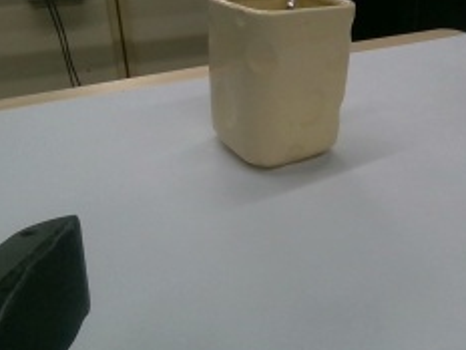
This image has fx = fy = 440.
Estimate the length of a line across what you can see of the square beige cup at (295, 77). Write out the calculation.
Physical size ≈ 9.7 cm
Edges: (209, 77), (346, 77)
Apparent size = 346 - 209 = 137 px
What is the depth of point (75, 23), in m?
1.342
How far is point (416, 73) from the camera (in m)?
0.498
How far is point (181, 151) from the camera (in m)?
0.341
